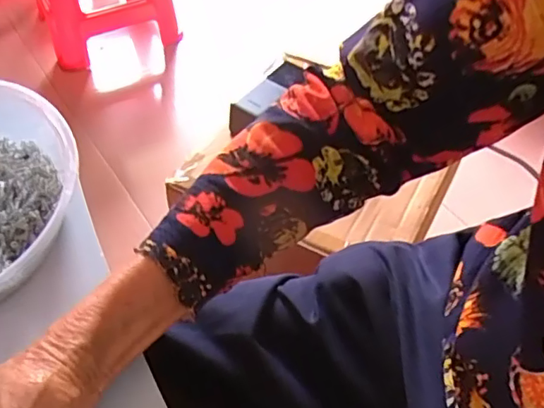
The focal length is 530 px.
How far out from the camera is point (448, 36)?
278 millimetres

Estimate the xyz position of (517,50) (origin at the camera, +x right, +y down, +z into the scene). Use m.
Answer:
(0.113, -0.071, 0.271)

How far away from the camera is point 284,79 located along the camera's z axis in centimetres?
75.5

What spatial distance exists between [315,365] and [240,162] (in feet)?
0.692

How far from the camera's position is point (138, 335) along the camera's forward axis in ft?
0.839

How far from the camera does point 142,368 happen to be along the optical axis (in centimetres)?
26.4

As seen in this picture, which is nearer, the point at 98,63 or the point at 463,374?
the point at 463,374

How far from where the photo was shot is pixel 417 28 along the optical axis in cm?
28.8

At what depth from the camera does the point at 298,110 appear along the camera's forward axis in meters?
0.321

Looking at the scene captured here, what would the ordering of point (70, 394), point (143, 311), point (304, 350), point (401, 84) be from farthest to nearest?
point (304, 350), point (401, 84), point (143, 311), point (70, 394)

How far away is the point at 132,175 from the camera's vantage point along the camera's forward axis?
1.443 m

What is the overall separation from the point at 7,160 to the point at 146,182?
1.102 meters

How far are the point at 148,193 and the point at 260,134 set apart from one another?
1153mm

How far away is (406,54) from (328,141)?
0.198 feet

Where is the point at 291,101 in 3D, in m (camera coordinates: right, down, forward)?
(0.010, -0.062, 0.330)

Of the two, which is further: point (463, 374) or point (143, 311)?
point (463, 374)

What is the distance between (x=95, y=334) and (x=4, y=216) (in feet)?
0.402

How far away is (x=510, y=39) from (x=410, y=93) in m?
0.053

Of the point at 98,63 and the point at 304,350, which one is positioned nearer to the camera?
the point at 304,350

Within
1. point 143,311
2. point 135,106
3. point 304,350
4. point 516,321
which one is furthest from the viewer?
point 135,106

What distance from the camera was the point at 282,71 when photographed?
0.763 m

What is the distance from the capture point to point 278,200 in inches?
12.01

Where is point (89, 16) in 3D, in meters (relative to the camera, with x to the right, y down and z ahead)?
(-0.535, -0.547, 1.516)
